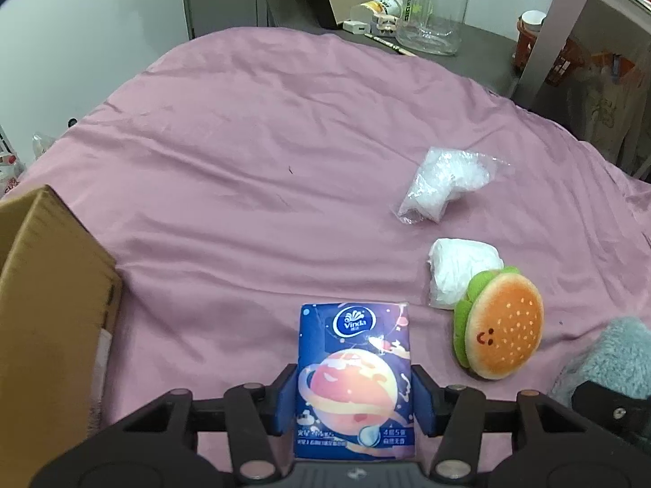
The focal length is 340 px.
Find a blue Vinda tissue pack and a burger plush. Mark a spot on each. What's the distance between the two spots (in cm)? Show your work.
Blue Vinda tissue pack: pixel (355, 368), depth: about 13.2 cm
Burger plush: pixel (499, 314), depth: about 15.2 cm
Difference in the image plane: about 7.3 cm
Depth difference = 15.2 - 13.2 = 2.0 cm
Distance = sqrt(difference in the image plane^2 + depth difference^2) = sqrt(7.3^2 + 2.0^2) = 7.6 cm
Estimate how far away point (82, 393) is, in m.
0.13
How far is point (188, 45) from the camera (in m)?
0.37
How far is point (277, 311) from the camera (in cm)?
18.3
